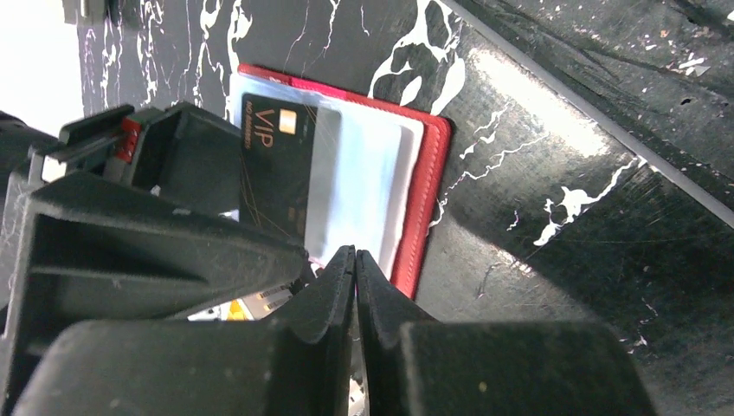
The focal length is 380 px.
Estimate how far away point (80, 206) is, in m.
0.10
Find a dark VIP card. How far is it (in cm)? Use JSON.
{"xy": [279, 121], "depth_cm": 19.1}
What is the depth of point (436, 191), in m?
0.17
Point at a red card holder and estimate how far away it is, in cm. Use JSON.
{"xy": [436, 127], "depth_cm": 15.4}
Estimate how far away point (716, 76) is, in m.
0.10
